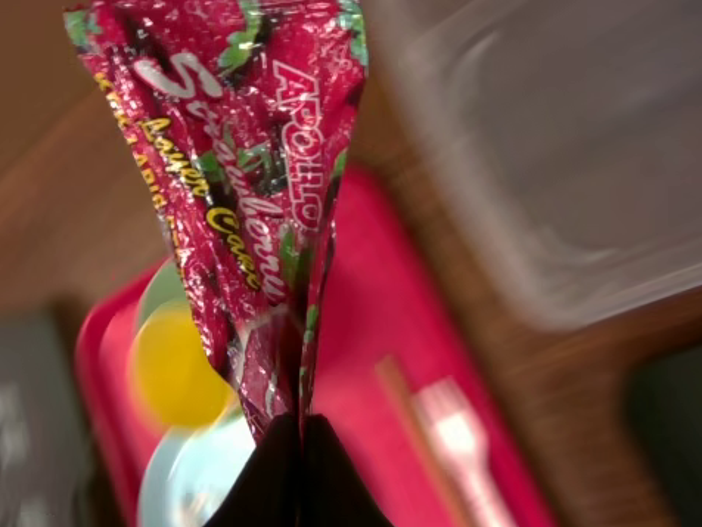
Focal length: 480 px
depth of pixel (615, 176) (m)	0.279
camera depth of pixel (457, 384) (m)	0.301
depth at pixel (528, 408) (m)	0.294
